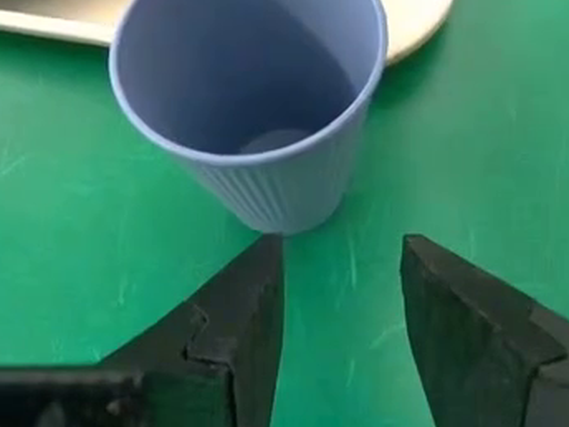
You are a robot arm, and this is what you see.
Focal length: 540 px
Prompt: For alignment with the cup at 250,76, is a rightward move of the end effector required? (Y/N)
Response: N

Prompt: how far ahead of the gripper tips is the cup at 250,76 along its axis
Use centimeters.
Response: about 12.7 centimeters

